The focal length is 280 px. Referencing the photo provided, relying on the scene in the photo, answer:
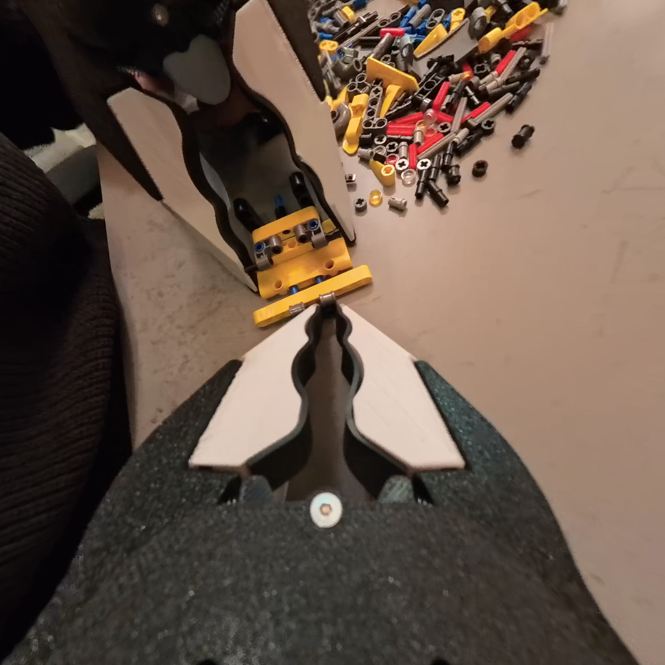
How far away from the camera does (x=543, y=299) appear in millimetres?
131

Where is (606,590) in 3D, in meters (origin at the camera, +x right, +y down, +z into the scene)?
(0.100, 0.095, 0.102)

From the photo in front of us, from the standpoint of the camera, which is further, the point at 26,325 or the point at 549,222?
the point at 26,325

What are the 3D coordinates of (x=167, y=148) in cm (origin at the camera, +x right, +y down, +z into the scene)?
(-7.5, -8.4, 12.7)

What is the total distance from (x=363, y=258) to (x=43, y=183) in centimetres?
21.9

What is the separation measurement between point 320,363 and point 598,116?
192 mm

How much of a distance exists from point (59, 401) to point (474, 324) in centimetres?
23.4

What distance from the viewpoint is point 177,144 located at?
0.415 feet

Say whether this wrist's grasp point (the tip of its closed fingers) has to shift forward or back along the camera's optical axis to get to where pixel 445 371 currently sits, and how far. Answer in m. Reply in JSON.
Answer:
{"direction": "back", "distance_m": 0.018}

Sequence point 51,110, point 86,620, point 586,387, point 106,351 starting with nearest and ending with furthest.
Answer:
1. point 86,620
2. point 586,387
3. point 106,351
4. point 51,110

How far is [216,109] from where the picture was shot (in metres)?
0.162

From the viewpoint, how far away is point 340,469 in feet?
0.450

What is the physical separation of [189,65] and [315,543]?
19.6cm

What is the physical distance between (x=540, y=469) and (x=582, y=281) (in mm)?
86

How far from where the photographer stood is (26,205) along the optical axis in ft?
0.548

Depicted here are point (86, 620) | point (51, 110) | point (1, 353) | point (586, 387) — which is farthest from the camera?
point (51, 110)

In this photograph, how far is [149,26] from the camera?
10.9 cm

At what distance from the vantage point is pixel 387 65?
0.171 m

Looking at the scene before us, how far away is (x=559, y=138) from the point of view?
0.146 metres

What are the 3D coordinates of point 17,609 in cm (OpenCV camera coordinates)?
(-15.5, 13.6, 13.7)

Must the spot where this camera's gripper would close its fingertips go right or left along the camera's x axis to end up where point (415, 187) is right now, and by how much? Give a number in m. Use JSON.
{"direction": "right", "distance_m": 0.048}

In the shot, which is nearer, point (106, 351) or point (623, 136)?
point (623, 136)

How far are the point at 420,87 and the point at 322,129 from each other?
91 mm

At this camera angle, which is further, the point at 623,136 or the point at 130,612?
the point at 623,136

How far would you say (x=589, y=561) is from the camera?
0.105m

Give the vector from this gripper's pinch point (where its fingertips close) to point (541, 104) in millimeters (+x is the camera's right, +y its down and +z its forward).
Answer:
(115, -111, 1)

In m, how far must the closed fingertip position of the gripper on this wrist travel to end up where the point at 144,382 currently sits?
0.134
